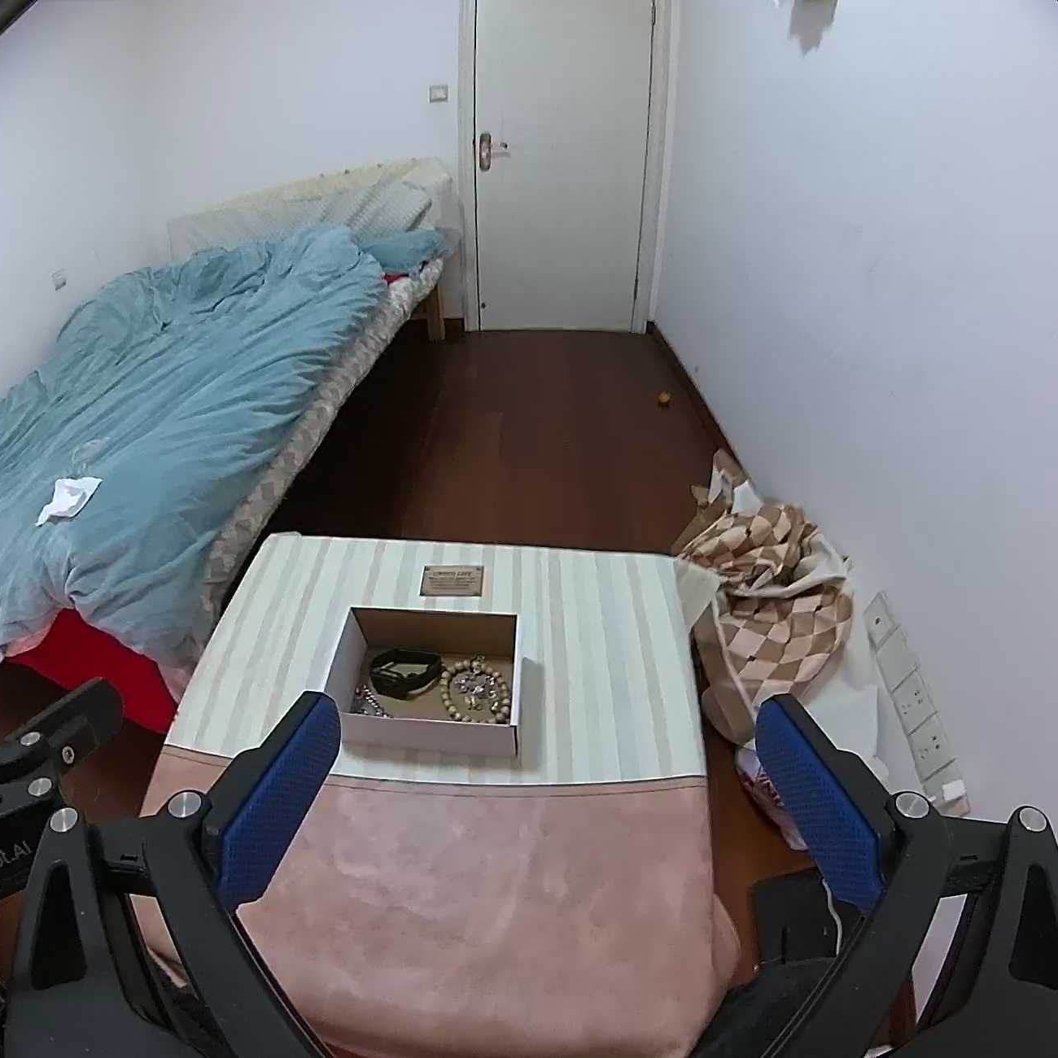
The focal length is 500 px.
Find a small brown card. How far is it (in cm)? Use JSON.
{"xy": [453, 580], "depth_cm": 60.4}
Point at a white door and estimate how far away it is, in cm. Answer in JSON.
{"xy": [563, 163], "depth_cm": 176.7}
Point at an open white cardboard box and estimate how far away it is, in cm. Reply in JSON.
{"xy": [429, 737], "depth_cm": 42.0}
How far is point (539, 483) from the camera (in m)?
1.484
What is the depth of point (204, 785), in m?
0.389
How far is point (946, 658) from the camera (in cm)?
58.9
